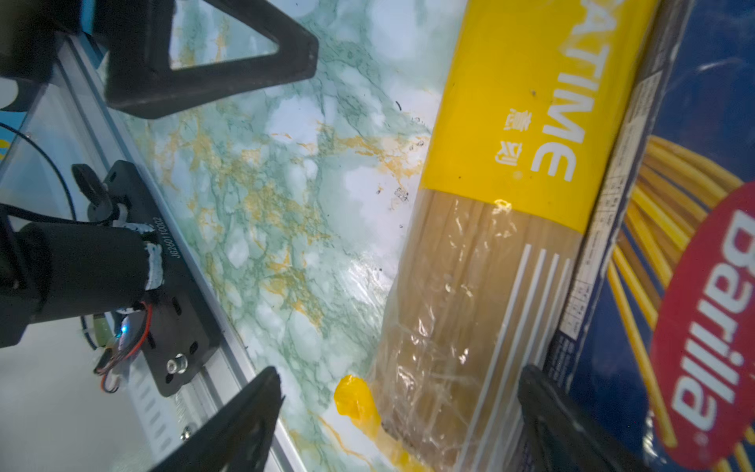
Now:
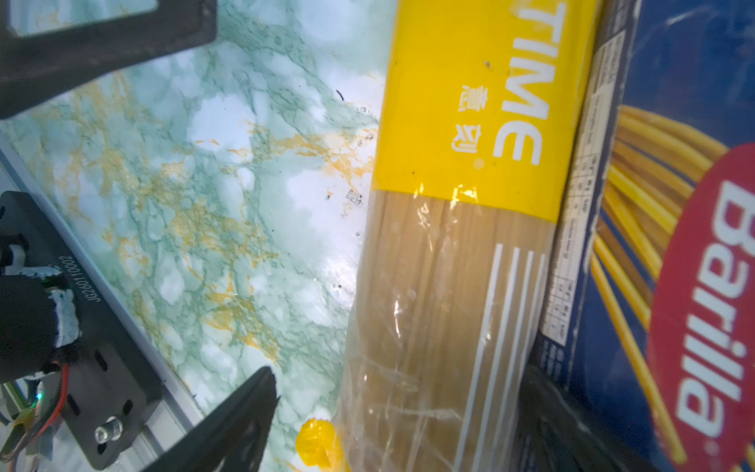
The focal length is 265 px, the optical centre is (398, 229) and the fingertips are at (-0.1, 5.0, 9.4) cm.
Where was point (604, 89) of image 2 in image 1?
[637, 120]
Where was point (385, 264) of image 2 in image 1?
[427, 250]
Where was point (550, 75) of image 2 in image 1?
[589, 106]
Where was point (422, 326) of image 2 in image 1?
[454, 306]
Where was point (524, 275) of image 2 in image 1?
[548, 274]
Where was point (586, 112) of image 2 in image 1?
[620, 139]
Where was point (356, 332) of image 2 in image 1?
[394, 307]
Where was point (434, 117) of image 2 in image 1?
[482, 133]
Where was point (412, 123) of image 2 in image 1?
[462, 136]
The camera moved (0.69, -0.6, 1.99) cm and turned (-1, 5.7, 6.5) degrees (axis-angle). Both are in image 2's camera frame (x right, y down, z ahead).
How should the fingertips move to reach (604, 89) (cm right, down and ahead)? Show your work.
In image 1: (637, 120)
Lens distortion: small
Corrected for the turn = (637, 120) rotated by (1, -5.7, -6.5) degrees = (582, 100)
Parallax in x = 582 - 604 = -22 px
Pixels from centre = 582 - 398 = 184 px
Depth = (focal length * move right - pixels from centre * move ahead) / parallax = (265 * 0.69 - 184 * 1.99) / (-22) = (182.85 - 366.16) / (-22) = -183.31 / (-22) = 8.3 cm
Right of the camera ~ 6.5 cm
Down from the camera ~ -4.2 cm
From the fingertips = (right, down, depth) - fingertips = (6.5, -4.2, 8.3) - (-0.1, 5.0, 9.4) = (6.6, -9.2, -1.1) cm
Between the fingers? no
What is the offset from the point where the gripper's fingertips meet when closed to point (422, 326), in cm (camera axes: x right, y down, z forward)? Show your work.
In image 1: (454, 306)
Lens distortion: small
Corrected for the turn = (454, 306) rotated by (1, -5.7, -6.5) degrees = (435, 295)
Parallax in y = 295 - 326 = -31 px
Pixels from centre = 295 - 229 = 66 px
Depth = (focal length * move down - pixels from centre * move ahead) / parallax = (265 * (-0.6) - 66 * 1.99) / (-31) = (-159 - 131.34) / (-31) = -290.34 / (-31) = 9.4 cm
Right of the camera ~ 0.8 cm
Down from the camera ~ 3.2 cm
From the fingertips = (right, down, depth) - fingertips = (0.8, 3.2, 9.4) - (-0.1, 5.0, 9.4) = (0.9, -1.8, 0.0) cm
Between the fingers? maybe
